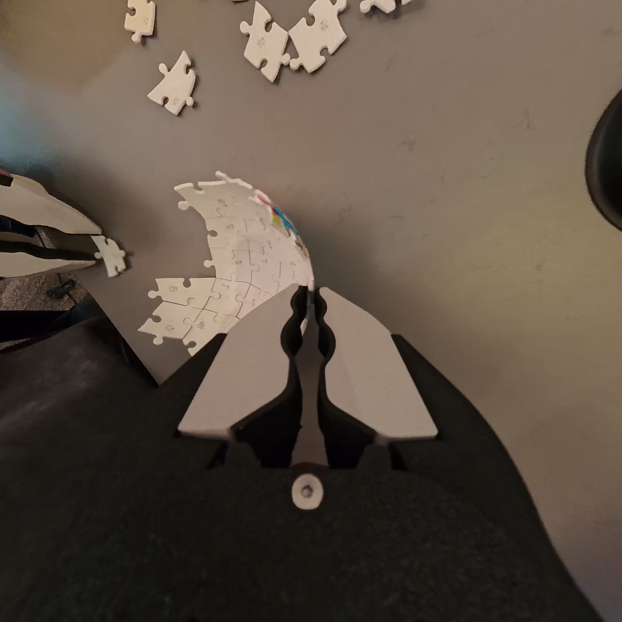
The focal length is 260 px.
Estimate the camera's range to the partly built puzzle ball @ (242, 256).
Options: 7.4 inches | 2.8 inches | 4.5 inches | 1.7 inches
7.4 inches
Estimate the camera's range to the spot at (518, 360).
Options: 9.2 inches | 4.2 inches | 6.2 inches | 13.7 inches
6.2 inches
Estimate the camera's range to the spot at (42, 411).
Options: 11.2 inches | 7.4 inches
7.4 inches
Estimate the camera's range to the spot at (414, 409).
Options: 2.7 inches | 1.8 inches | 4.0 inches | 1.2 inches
2.7 inches
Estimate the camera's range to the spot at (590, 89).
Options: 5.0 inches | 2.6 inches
5.0 inches
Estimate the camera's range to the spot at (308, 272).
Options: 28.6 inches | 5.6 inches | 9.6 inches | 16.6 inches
5.6 inches
